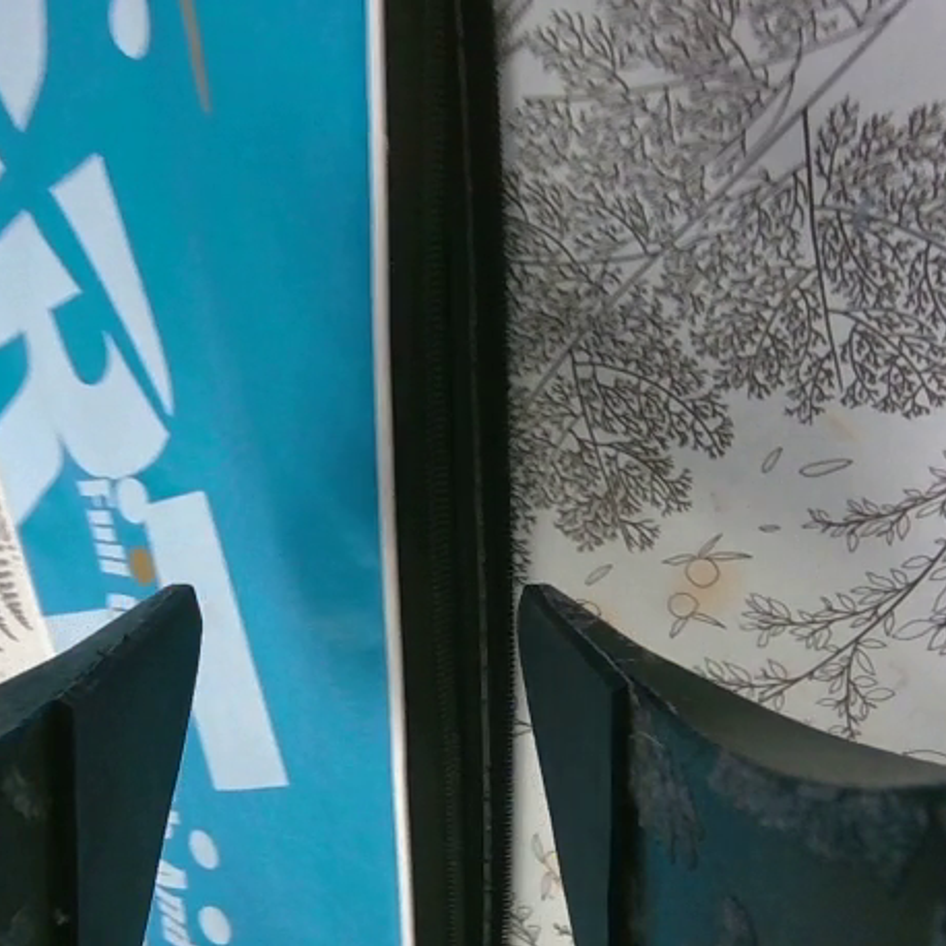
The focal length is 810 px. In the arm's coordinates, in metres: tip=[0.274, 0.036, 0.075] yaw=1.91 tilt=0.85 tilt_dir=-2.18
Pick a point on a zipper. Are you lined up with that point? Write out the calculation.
Zipper: pixel (443, 118)
Where the gripper would land, going straight down: (471, 548)
Error right in the image ≈ -0.006 m
Error up in the image ≈ 0.093 m
Image right, in the arm's axes = (cos(yaw), sin(yaw)) = (cos(1.91), sin(1.91)) = (-0.333, 0.943)
Image up, in the arm's axes = (-sin(yaw), cos(yaw)) = (-0.943, -0.333)
Move = error right × image right + error up × image up = -0.006 × (-0.333, 0.943) + 0.093 × (-0.943, -0.333) = (-0.086, -0.037) m
Target = tip + move = (0.274, 0.036) + (-0.086, -0.037) = (0.188, -0.001) m
Distance to move = √((-0.086)² + (-0.037)²) = 0.094 m
Lined up (within 0.02 m)? 0.094 ≥ 0.02, so no
